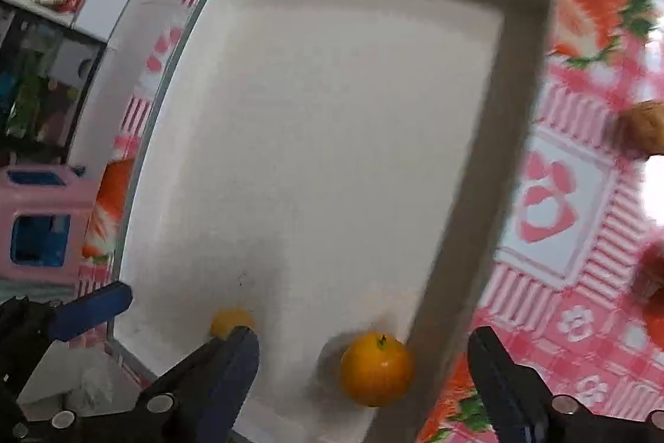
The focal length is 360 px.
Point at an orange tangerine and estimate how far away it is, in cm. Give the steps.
Position in the image: (375, 368)
Opposite edges: (340, 362), (412, 378)
Apparent size = sqrt((412 - 340)**2 + (378 - 362)**2) = 74 px
Real size ~ 3.3 cm
Depth = focal length * real size / apparent size = 360 * 3.3 / 74 = 16.1 cm
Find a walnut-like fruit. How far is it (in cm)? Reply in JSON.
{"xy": [652, 128], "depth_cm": 12.5}
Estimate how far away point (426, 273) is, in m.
0.172
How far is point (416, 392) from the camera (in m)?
0.171
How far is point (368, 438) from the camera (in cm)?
17.9
